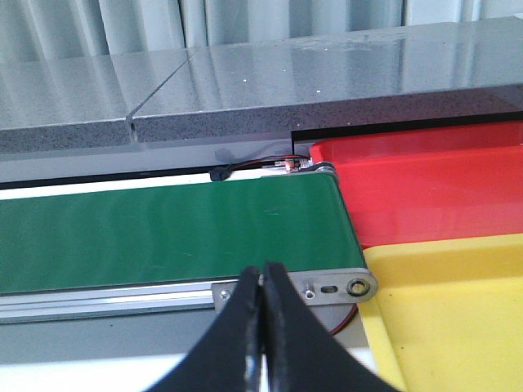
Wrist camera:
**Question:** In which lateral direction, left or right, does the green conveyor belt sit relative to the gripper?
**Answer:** left

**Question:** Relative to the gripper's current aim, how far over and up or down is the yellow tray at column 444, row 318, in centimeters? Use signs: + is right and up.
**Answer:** (14.1, -13.8)

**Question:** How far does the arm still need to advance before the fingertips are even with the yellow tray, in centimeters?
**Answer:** 16.6

